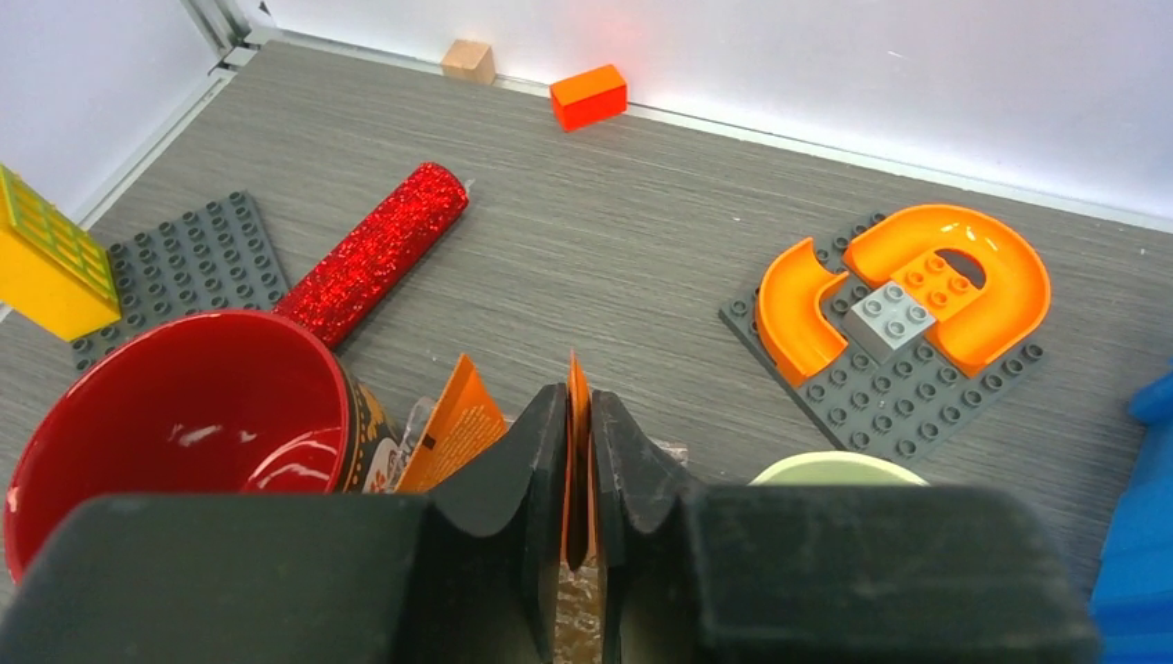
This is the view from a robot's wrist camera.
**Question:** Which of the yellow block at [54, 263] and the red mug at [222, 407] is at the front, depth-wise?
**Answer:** Should be the red mug.

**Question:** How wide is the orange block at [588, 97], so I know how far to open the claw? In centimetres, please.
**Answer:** I'd say 3.4 centimetres.

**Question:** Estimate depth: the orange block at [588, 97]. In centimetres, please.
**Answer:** The camera is 41.9 centimetres from the orange block at [588, 97].

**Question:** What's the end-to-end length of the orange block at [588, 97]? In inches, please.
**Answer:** That's around 2.1 inches.

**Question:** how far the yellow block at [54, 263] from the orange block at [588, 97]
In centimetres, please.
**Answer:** roughly 33.1 centimetres

